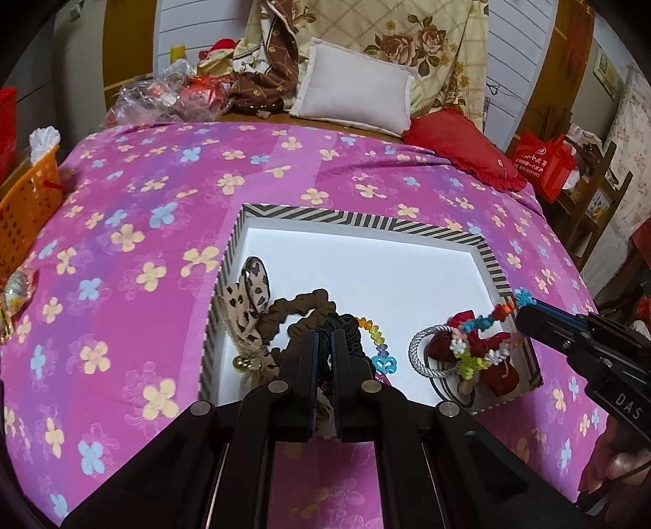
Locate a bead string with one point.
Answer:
[372, 332]

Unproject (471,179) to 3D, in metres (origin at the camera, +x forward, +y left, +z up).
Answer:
(0.544, -0.381, 0.247)

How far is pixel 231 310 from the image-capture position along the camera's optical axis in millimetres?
182

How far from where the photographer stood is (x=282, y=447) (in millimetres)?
155

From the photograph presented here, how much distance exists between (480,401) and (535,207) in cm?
69.0

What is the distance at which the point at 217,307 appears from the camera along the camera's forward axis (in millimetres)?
188

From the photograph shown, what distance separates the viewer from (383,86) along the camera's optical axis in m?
0.67

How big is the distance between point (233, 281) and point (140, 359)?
0.393ft

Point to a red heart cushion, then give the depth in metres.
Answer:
[460, 148], 0.580 metres

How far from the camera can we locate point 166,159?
0.37m

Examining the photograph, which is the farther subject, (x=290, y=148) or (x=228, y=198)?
(x=290, y=148)

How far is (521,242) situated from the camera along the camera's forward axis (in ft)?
1.34

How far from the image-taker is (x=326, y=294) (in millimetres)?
228

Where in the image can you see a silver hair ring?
(421,350)

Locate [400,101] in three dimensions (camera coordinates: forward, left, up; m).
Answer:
(0.698, -0.263, 0.603)

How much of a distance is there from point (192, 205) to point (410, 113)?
86.7cm

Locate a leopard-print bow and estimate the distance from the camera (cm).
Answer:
(248, 293), 17.4 cm

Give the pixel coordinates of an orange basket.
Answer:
[29,195]

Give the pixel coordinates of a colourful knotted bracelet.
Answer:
(477, 323)

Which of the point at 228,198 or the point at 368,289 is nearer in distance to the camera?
the point at 368,289

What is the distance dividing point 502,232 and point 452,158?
0.28m

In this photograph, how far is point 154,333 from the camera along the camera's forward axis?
188 mm

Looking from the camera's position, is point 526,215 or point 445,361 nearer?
point 445,361
